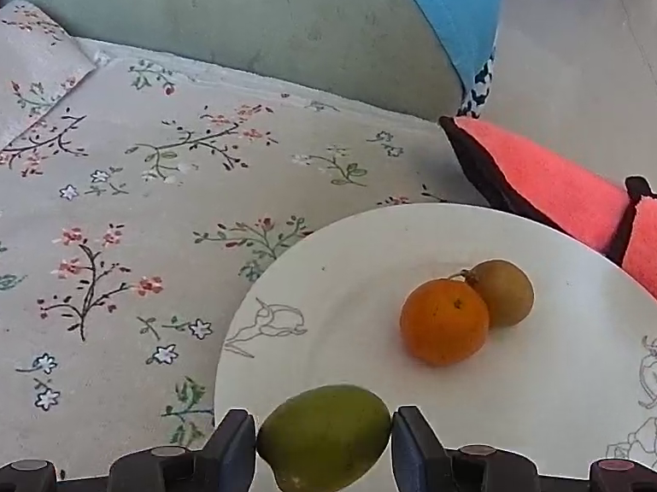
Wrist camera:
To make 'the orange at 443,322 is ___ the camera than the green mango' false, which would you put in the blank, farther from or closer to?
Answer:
closer to
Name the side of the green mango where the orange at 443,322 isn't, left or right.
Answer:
left
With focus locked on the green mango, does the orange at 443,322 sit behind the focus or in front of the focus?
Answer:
behind the focus
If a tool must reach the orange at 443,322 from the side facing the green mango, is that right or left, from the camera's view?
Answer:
left
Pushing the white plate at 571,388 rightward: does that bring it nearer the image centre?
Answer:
no
